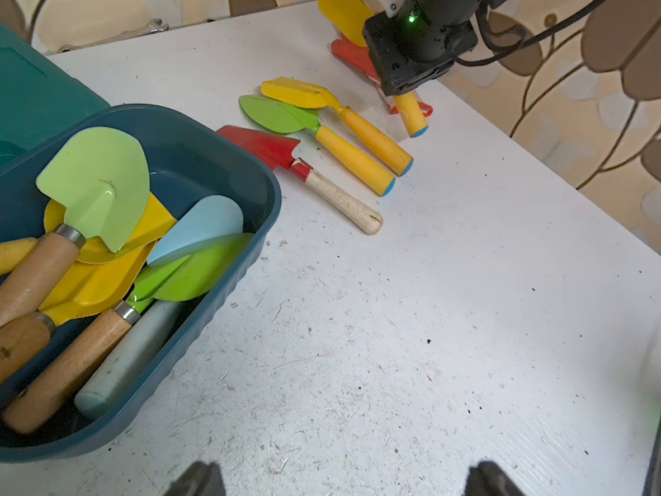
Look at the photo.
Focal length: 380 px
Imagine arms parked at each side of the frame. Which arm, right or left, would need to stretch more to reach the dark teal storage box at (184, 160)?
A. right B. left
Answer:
A. right
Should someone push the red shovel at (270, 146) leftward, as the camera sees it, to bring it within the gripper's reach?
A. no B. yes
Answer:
A. no
